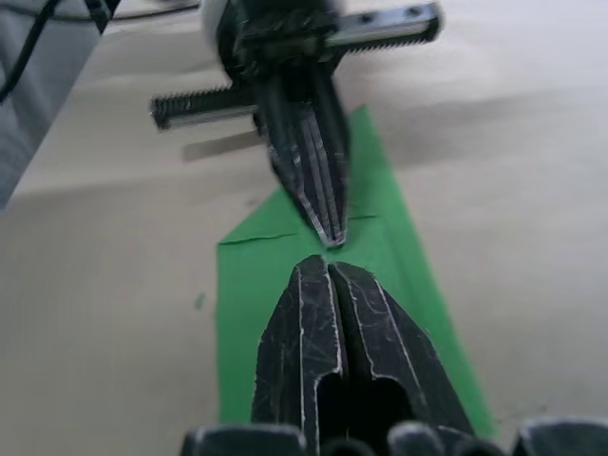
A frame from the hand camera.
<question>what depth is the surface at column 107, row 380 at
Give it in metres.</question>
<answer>0.113 m.</answer>
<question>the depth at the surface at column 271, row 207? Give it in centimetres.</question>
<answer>15.0 cm.</answer>
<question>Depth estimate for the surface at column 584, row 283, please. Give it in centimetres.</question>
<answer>11.6 cm.</answer>
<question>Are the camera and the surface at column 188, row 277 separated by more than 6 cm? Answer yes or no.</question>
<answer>Yes.</answer>
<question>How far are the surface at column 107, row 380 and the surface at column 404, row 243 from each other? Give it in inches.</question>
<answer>4.2 in.</answer>
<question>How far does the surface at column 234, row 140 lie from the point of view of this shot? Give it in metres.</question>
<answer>0.182 m.</answer>
